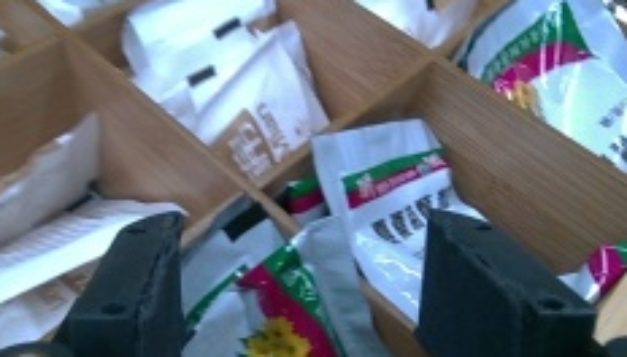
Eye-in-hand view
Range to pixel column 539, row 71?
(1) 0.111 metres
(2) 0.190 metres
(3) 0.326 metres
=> (2) 0.190 metres
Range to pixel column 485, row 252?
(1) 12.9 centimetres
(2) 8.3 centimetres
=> (2) 8.3 centimetres
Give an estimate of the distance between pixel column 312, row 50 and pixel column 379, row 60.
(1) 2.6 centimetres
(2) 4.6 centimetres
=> (1) 2.6 centimetres
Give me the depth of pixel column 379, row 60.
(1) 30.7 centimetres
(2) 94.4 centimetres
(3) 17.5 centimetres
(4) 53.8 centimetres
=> (3) 17.5 centimetres
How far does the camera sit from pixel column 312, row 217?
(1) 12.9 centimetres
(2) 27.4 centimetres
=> (1) 12.9 centimetres
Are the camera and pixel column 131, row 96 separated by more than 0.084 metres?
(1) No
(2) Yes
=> (2) Yes
